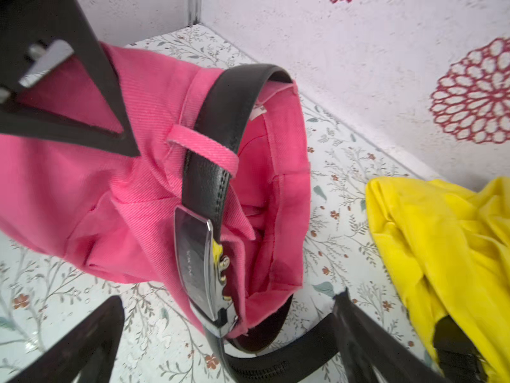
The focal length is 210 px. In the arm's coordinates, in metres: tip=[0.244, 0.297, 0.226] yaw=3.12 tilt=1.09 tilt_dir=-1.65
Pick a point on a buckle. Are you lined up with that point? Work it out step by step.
Buckle: at (202, 262)
Spot straight below the gripper: (220, 321)
Error right in the image ≈ -0.014 m
Error up in the image ≈ 0.025 m
Image right, in the arm's axes = (cos(yaw), sin(yaw)) = (cos(3.12), sin(3.12)) = (-1.000, 0.022)
Image up, in the arm's axes = (-sin(yaw), cos(yaw)) = (-0.022, -1.000)
Move = error right * image right + error up * image up = -0.014 * (-1.000, 0.022) + 0.025 * (-0.022, -1.000) = (0.013, -0.025) m
Goal = tip + move = (0.244, 0.297) + (0.013, -0.025) = (0.257, 0.272) m
Length of the move = sqrt(0.013^2 + (-0.025)^2) = 0.028 m
Lined up (within 0.02 m)? 0.028 >= 0.02, so no
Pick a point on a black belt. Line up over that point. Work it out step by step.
Black belt: at (287, 364)
Spot straight below the gripper: (220, 321)
Error right in the image ≈ 0.094 m
Error up in the image ≈ -0.026 m
Image right, in the arm's axes = (cos(yaw), sin(yaw)) = (cos(3.12), sin(3.12)) = (-1.000, 0.022)
Image up, in the arm's axes = (-sin(yaw), cos(yaw)) = (-0.022, -1.000)
Move = error right * image right + error up * image up = 0.094 * (-1.000, 0.022) + (-0.026) * (-0.022, -1.000) = (-0.093, 0.028) m
Goal = tip + move = (0.244, 0.297) + (-0.093, 0.028) = (0.151, 0.325) m
Length of the move = sqrt((-0.093)^2 + 0.028^2) = 0.097 m
Lined up to begin with (within 0.02 m)? 0.097 >= 0.02, so no
